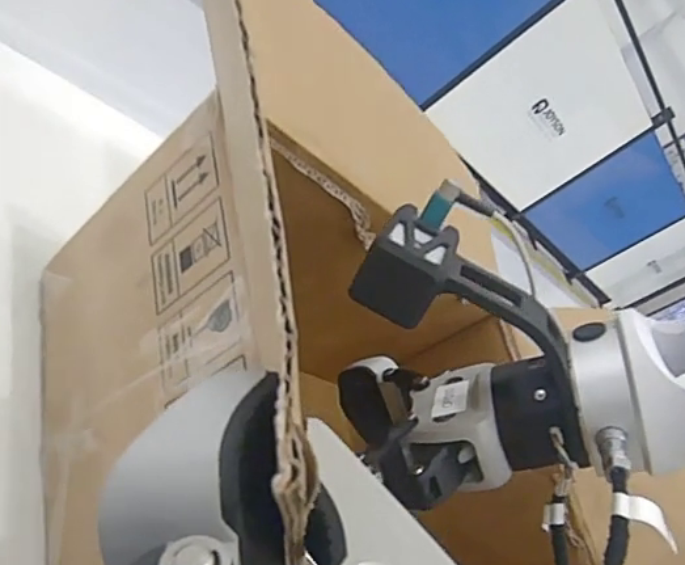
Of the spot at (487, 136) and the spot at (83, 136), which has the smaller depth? The spot at (83, 136) is the nearer one.
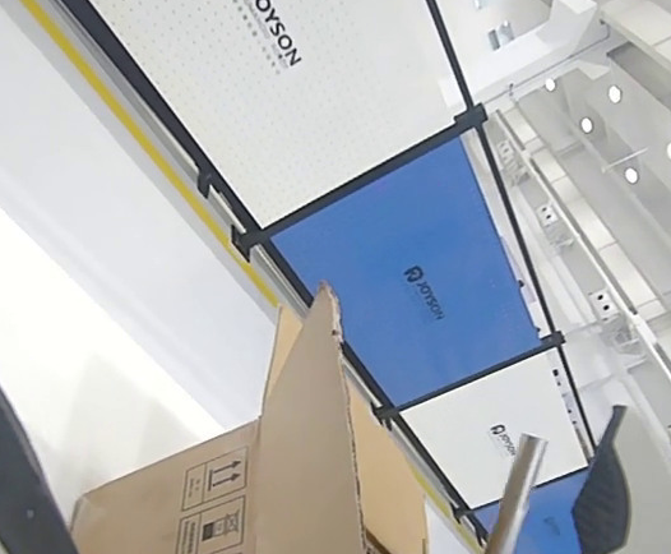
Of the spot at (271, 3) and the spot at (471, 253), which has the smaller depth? The spot at (271, 3) is the nearer one.
